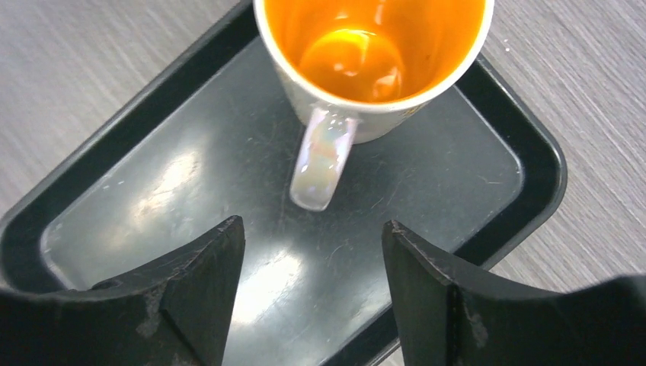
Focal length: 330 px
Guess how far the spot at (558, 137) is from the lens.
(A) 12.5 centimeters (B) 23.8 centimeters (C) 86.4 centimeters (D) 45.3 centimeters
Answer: B
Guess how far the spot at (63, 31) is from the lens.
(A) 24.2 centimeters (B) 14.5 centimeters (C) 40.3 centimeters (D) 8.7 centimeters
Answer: A
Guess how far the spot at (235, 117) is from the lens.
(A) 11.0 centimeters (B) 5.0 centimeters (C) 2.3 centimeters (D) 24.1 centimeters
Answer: D
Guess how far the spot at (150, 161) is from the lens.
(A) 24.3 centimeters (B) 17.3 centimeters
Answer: A
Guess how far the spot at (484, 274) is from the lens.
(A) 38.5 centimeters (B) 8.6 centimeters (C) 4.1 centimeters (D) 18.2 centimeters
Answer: B
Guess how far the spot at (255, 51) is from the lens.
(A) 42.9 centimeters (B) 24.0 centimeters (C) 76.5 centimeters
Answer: B
